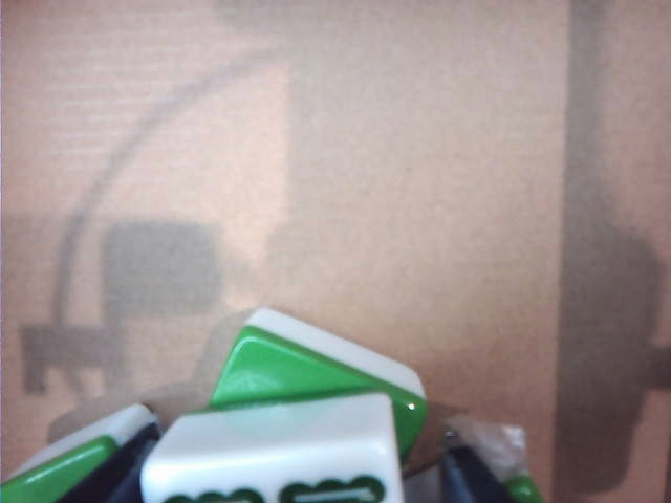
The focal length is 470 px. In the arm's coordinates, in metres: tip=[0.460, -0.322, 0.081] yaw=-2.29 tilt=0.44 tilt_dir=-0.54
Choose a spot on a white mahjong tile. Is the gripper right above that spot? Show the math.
White mahjong tile: pixel (275, 452)
Going straight down, the gripper lands at: (297, 443)
Offset right in the image ≈ -0.001 m
Offset up in the image ≈ 0.007 m
Image right, in the arm's axes = (cos(yaw), sin(yaw)) = (cos(-2.29), sin(-2.29)) = (-0.659, -0.752)
Image up, in the arm's axes = (-sin(yaw), cos(yaw)) = (0.752, -0.659)
Move = offset right × image right + offset up × image up = -0.001 × (-0.659, -0.752) + 0.007 × (0.752, -0.659) = (0.006, -0.004) m
Goal = tip + move = (0.460, -0.322) + (0.006, -0.004) = (0.466, -0.326) m
Length of the move = √(0.006² + (-0.004)²) = 0.007 m
Lined up (within 0.02 m)? 0.007 < 0.02, so yes
